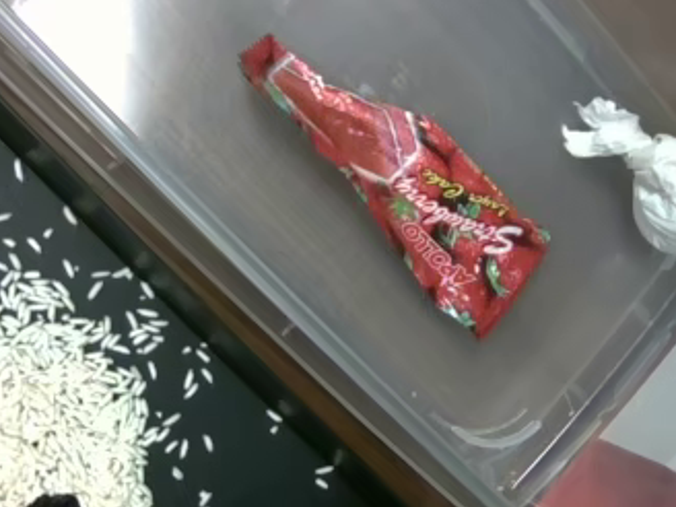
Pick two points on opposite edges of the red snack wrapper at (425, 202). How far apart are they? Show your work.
True size ≈ 13.5 cm
Opposite edges: (262, 40), (516, 293)
Apparent size = √((516 - 262)² + (293 - 40)²) = 359 px
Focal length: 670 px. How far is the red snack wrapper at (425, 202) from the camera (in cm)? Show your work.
Distance = focal length × true size / apparent size = 670 × 13.5 / 359 = 25.2 cm
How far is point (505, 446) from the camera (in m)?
0.274
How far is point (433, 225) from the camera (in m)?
0.257
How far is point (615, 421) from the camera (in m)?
0.267
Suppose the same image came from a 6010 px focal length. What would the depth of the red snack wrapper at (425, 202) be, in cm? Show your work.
Distance = focal length × true size / apparent size = 6010 × 13.5 / 359 = 226.0 cm
